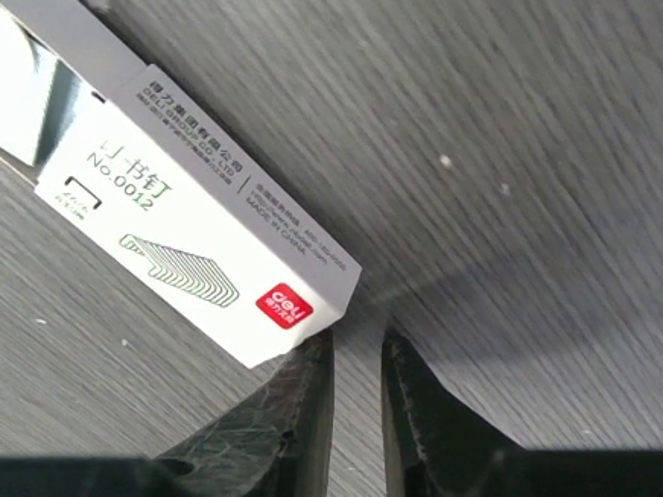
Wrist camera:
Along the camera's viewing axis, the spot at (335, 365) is 0.157 meters out.
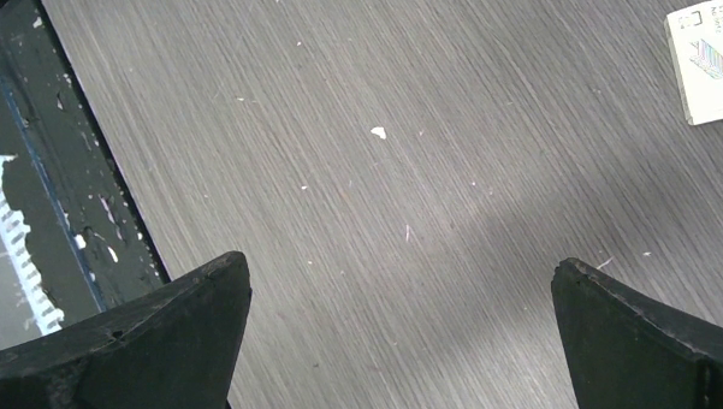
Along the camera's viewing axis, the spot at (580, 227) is 0.283 meters out.
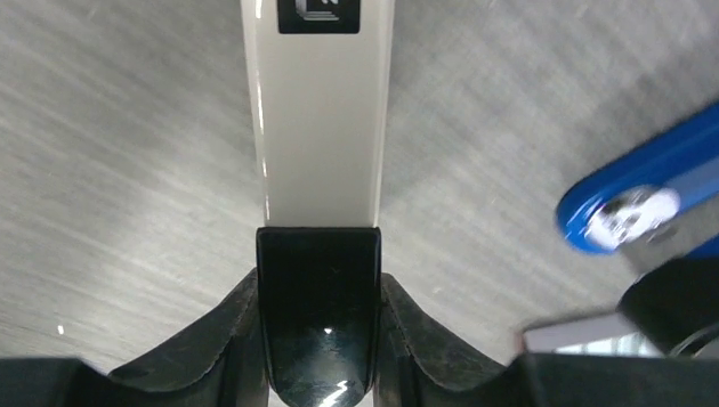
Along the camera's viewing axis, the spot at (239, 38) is 0.125 meters out.
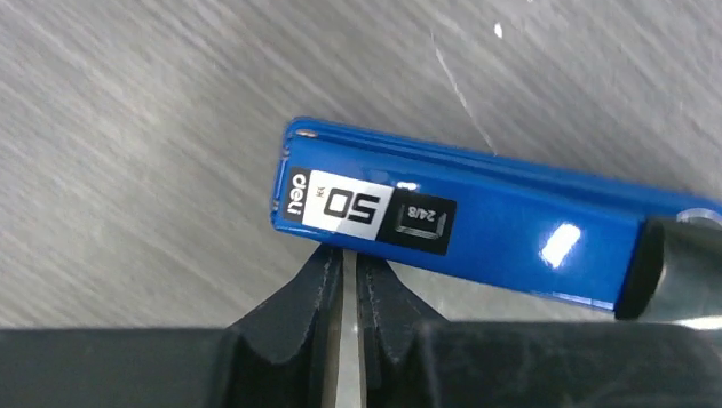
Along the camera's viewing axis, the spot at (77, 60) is 0.138 meters out.
